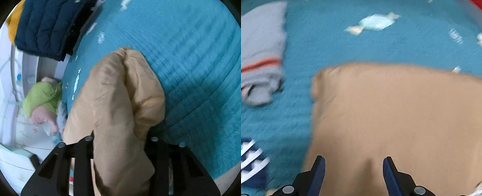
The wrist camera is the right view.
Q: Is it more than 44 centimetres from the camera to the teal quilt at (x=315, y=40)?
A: No
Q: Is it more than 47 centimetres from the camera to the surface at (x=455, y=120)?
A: No
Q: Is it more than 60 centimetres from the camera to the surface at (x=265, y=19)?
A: No
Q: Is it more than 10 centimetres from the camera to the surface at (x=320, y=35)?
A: Yes
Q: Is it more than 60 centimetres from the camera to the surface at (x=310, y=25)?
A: No
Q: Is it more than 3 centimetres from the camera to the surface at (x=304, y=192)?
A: Yes
